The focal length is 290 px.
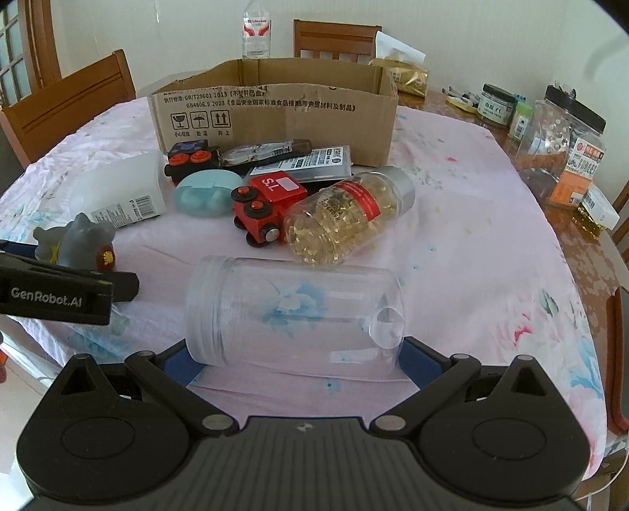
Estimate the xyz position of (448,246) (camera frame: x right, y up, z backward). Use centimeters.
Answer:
(11.0, 1.8, -20.4)

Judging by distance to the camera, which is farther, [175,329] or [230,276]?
[175,329]

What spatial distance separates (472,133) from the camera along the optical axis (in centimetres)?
38.0

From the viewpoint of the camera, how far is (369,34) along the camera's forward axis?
0.943 m

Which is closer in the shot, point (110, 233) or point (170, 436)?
point (170, 436)

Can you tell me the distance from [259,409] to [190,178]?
0.185m

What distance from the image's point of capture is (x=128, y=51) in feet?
3.541

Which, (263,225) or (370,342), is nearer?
(370,342)

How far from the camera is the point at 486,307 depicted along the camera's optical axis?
16.8 centimetres

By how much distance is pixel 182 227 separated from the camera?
0.693 ft

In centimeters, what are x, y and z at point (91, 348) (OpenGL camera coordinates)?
(-13.0, -4.8, -14.0)

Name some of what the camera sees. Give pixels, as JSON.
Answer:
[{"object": "clear plastic jar", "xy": [290, 314]}]

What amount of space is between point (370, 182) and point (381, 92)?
305 mm

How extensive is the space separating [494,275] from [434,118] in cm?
33.8

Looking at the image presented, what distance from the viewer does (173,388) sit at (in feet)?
0.221

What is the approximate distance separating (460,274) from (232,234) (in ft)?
0.546

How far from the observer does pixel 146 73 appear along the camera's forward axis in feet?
3.934

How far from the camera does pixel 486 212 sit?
0.238m
